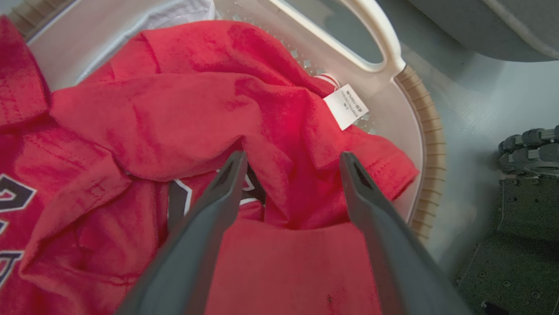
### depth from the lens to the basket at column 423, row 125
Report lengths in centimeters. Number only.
14

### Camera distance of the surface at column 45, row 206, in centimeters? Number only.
12

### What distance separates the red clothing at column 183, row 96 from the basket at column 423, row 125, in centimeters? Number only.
15

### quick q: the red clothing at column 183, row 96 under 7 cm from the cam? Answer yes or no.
no

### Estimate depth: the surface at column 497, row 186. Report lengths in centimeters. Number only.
32

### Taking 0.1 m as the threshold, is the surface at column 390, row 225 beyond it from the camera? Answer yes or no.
no

